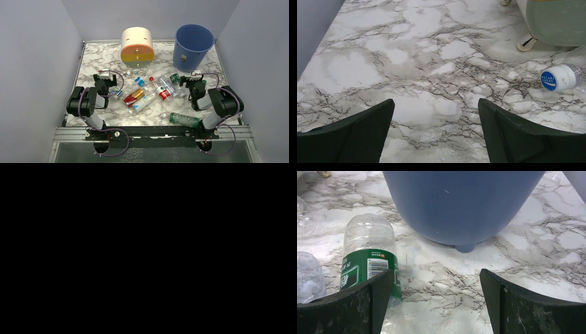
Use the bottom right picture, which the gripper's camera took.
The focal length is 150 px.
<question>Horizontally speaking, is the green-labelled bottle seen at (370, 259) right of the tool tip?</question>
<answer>No.</answer>
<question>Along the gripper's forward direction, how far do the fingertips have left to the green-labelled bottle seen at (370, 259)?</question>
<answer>1.5 cm.</answer>
